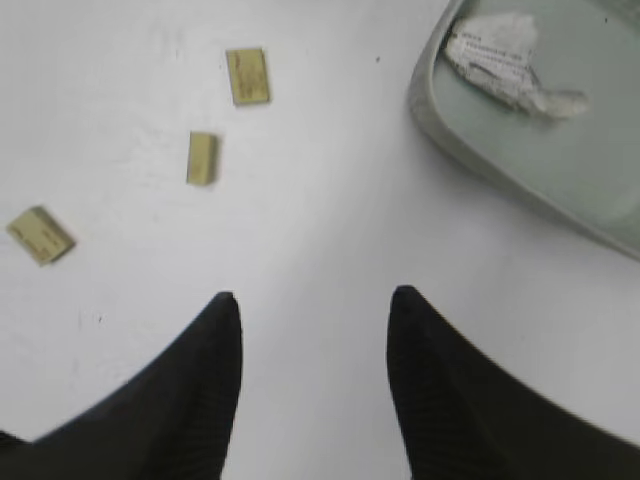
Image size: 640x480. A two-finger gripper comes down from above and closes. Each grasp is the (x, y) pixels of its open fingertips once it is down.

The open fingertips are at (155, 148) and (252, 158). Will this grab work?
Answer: Yes

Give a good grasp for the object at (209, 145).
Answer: [[174, 153], [233, 162]]

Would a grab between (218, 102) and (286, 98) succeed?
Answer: Yes

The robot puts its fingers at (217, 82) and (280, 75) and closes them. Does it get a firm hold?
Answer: Yes

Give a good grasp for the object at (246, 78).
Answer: [[212, 81], [285, 74]]

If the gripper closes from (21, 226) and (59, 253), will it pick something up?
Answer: No

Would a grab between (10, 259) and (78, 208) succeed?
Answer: Yes

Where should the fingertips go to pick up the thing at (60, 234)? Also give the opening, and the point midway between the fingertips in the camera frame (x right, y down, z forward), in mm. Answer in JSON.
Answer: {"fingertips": [[17, 256], [71, 212]], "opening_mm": 44, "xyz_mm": [-171, 8, 305]}

